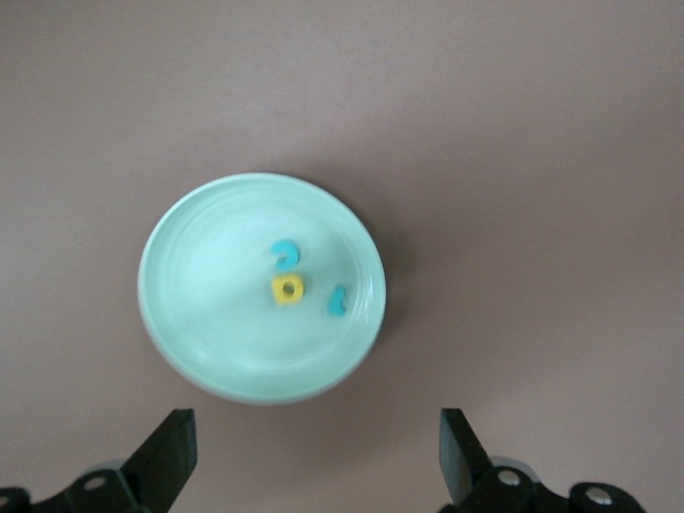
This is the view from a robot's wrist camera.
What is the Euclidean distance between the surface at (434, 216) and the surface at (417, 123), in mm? Just about 77 millimetres.
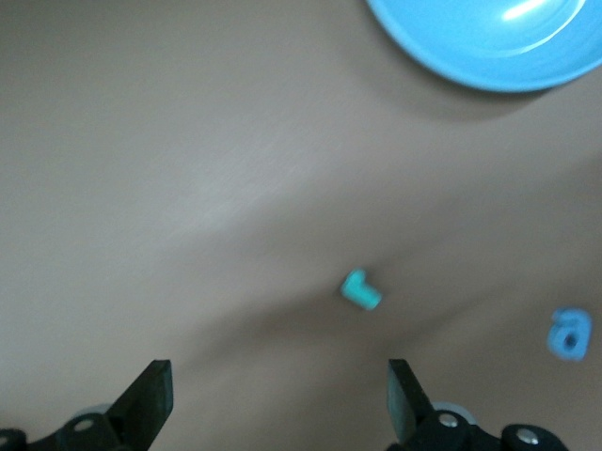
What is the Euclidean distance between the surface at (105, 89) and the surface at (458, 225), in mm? Just about 247 millimetres.
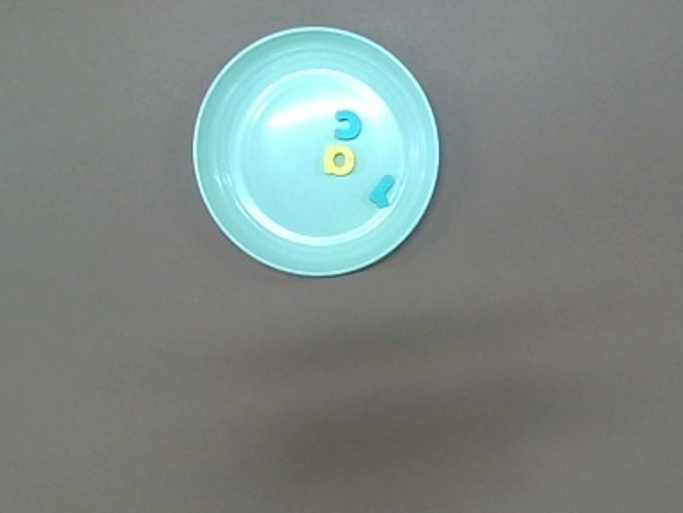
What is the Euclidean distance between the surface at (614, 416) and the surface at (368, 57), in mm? Just about 375 millimetres.
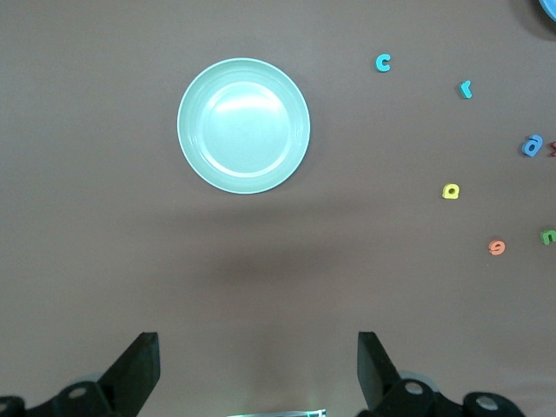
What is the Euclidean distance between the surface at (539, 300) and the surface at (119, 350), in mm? Just about 774 millimetres.
